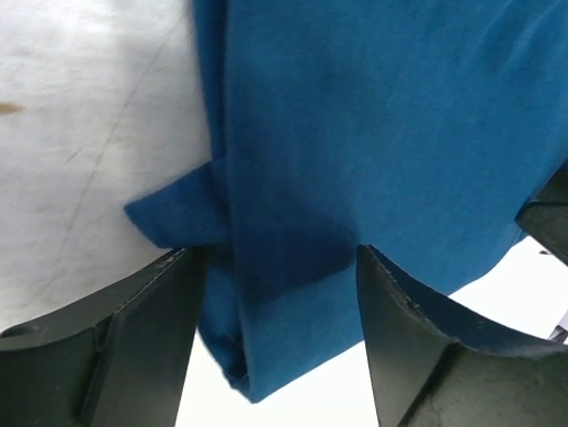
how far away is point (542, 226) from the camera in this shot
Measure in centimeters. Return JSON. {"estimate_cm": 18.6}
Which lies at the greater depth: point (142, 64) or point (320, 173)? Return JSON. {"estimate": "point (320, 173)"}
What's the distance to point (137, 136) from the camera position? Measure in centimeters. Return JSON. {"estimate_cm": 12.0}
